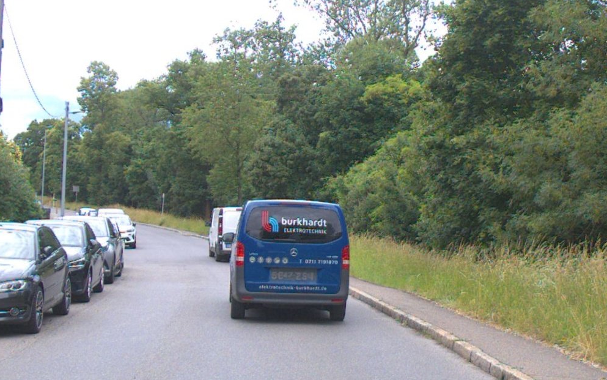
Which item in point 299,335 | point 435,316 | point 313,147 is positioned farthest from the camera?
point 313,147

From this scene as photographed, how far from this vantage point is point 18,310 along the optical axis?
13.1m

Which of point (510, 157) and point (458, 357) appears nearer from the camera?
point (458, 357)

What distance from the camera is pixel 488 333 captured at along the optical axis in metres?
13.5

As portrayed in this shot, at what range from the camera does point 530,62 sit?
2610cm

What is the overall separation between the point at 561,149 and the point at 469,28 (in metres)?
6.52

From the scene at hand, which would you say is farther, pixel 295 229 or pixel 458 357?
pixel 295 229

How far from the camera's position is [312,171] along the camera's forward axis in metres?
64.0

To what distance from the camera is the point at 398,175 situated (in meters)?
39.2

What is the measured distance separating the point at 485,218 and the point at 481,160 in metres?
1.53

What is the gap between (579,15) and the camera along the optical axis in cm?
2408

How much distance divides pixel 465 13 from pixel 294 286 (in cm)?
1443

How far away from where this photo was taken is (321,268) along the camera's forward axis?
14.8 meters

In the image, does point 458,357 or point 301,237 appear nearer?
point 458,357

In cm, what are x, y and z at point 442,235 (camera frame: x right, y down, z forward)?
(426, 135, 3004)

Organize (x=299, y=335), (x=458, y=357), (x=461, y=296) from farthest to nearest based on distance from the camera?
(x=461, y=296)
(x=299, y=335)
(x=458, y=357)

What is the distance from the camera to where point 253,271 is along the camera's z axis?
1480cm

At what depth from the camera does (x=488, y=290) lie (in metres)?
16.6

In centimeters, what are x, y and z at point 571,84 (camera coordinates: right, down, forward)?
(670, -250, 2443)

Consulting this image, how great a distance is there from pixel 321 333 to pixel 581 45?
16337 millimetres

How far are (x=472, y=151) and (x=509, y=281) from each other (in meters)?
11.6

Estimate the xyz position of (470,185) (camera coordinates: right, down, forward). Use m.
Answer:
(4.73, -0.13, 27.82)

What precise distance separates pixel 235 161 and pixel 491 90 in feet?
170
